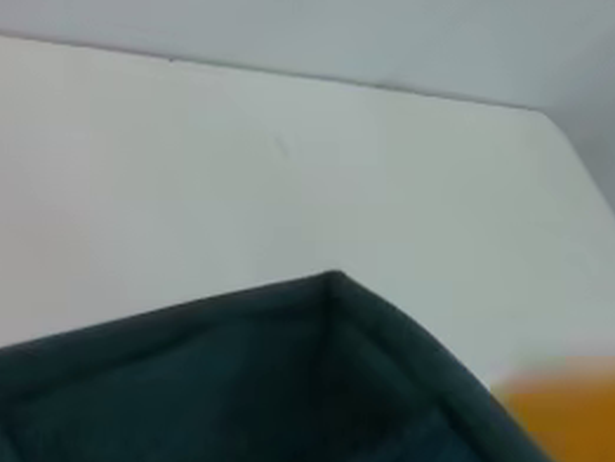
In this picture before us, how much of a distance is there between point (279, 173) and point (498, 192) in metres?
0.197

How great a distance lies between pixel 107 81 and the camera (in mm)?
572

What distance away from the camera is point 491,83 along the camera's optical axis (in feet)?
2.673

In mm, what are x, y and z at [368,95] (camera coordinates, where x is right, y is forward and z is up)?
(31, 734, 70)

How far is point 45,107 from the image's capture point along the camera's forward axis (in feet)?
1.755

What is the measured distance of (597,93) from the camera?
35.97 inches

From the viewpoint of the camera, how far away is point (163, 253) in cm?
53.3

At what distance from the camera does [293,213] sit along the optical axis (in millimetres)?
616

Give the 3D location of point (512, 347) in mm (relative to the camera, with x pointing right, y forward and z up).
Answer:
(100, 692, -57)

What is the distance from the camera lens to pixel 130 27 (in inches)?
22.69

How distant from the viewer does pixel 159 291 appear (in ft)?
1.704

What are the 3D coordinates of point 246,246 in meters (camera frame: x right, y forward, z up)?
(-0.024, 0.576, -0.006)

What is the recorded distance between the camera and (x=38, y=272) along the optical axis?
0.479 m

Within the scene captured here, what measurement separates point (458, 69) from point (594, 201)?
16.1cm
